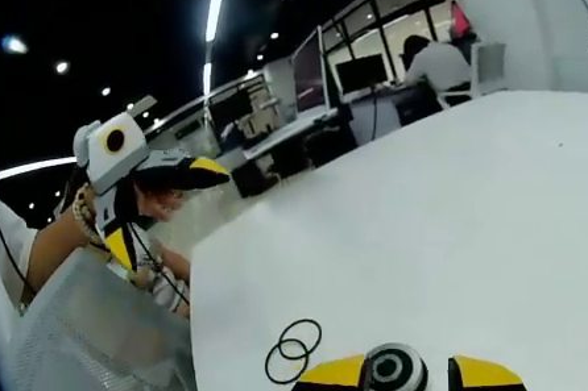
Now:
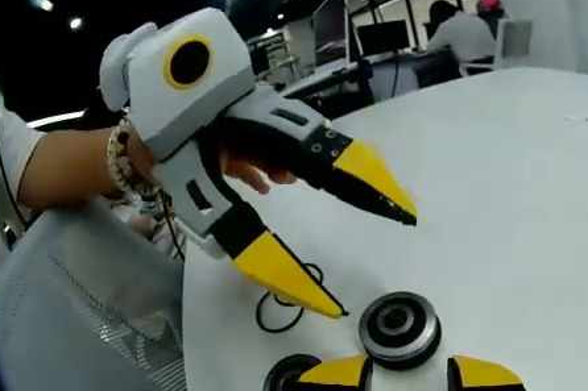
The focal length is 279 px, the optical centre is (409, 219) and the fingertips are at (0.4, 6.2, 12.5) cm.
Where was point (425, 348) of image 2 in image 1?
[414, 390]
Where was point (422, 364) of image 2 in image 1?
out of view
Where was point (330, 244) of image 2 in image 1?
[326, 295]
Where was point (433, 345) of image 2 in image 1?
[421, 386]
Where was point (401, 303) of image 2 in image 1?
[391, 353]
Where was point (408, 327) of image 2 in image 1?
[397, 374]
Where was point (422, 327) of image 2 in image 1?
[410, 373]
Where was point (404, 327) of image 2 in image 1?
[394, 374]
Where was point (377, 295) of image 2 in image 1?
[372, 345]
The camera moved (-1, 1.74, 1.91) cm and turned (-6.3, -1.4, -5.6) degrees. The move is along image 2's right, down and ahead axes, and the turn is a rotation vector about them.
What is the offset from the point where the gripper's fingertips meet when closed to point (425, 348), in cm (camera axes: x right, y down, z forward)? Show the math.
Same point in image 1: (414, 390)
Lens distortion: too large to triangulate
Depth by eye ≈ 12.8 cm
Right of the camera ≈ 0.8 cm
Down from the camera ≈ 6.4 cm
Offset = (right, down, depth) − fingertips = (0.8, 6.4, 12.8) − (0.4, 6.2, 12.5) = (0.4, 0.2, 0.3) cm
Between the fingers? yes
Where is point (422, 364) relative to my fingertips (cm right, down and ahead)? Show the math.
Same point in image 1: out of view, so can't triangulate
Depth by eye ≈ 13.4 cm
Right of the camera ≈ 0.7 cm
Down from the camera ≈ 7.6 cm
Offset = (right, down, depth) − fingertips = (0.7, 7.6, 13.4) − (0.4, 6.2, 12.5) = (0.3, 1.4, 0.9) cm
Between the fingers? maybe
